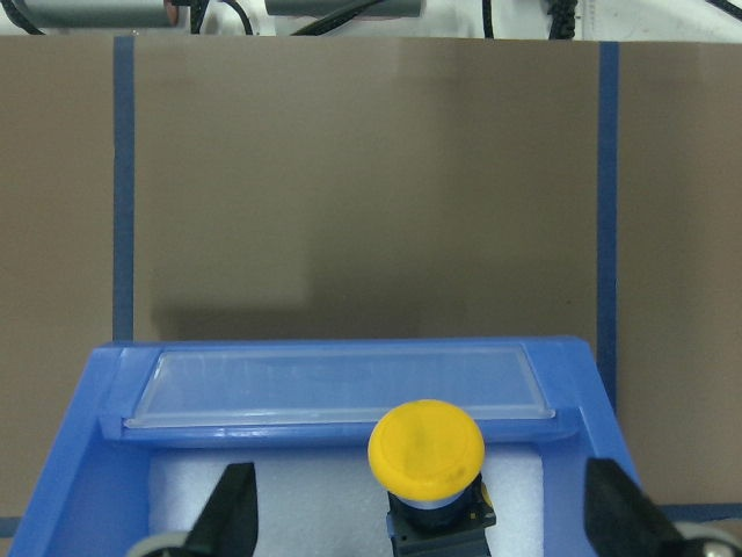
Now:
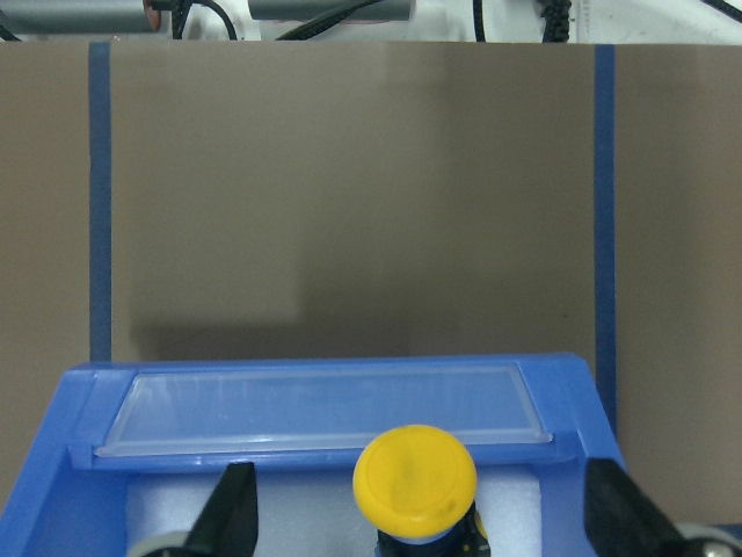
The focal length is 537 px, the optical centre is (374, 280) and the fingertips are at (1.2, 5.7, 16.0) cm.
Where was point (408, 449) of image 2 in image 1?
[420, 421]
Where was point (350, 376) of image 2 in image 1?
[364, 356]
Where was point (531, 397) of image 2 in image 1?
[536, 376]
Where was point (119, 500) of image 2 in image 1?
[144, 472]
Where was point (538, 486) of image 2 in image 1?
[541, 463]
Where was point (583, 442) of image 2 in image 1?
[585, 418]
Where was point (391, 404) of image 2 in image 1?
[403, 381]
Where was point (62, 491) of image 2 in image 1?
[93, 460]
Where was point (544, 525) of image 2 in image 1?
[545, 499]
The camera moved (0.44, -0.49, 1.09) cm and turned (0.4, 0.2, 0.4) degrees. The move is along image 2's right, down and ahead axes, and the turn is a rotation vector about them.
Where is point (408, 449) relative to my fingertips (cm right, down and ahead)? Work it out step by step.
In image 1: (420, 421)
Lens distortion: small
With the camera's turn undone = (420, 421) rotated by (-0.4, -0.2, -0.4) degrees = (419, 425)
Disparity in y = 425 - 449 = -24 px
Pixels from centre = 425 - 280 = 145 px
Depth = (focal length * move down - pixels from centre * move ahead) / disparity = (537 * (-0.49) - 145 * 1.09) / (-24) = (-263.13 - 158.05) / (-24) = -421.18 / (-24) = 17.5 cm
Right of the camera = (x - centre x) * depth / focal length = (408 - 374) * 17.5 / 537 = 1.1 cm
Down from the camera = (y - centre y) * depth / focal length = (449 - 280) * 17.5 / 537 = 5.5 cm
Offset = (right, down, depth) - fingertips = (1.1, 5.5, 17.5) - (1.2, 5.7, 16.0) = (-0.1, -0.2, 1.5) cm
Is that point where the fingertips would close? maybe
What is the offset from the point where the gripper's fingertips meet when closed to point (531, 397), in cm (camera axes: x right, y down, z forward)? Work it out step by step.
In image 1: (536, 376)
Lens distortion: small
With the camera's turn undone = (536, 376) rotated by (-0.4, -0.2, -0.4) degrees = (535, 379)
Disparity in y = 379 - 397 = -18 px
Pixels from centre = 379 - 280 = 99 px
Depth = (focal length * move down - pixels from centre * move ahead) / disparity = (537 * (-0.49) - 99 * 1.09) / (-18) = (-263.13 - 107.91) / (-18) = -371.04 / (-18) = 20.6 cm
Right of the camera = (x - centre x) * depth / focal length = (531 - 374) * 20.6 / 537 = 6.0 cm
Down from the camera = (y - centre y) * depth / focal length = (397 - 280) * 20.6 / 537 = 4.5 cm
Offset = (right, down, depth) - fingertips = (6.0, 4.5, 20.6) - (1.2, 5.7, 16.0) = (4.8, -1.2, 4.6) cm
Is that point where the fingertips would close? no
